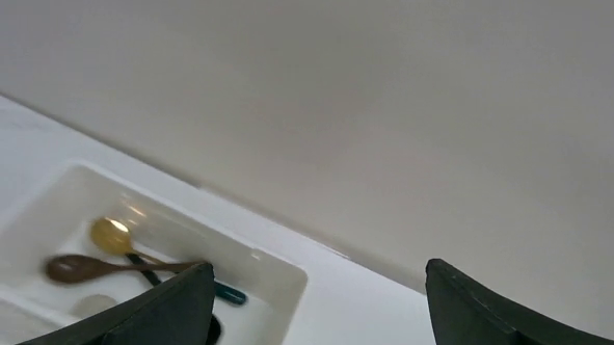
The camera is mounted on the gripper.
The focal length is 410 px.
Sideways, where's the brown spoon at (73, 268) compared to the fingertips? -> 10.2 inches to the left
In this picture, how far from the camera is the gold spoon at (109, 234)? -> 16.9 inches
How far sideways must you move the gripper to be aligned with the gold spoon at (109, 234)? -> 9.1 inches to the left
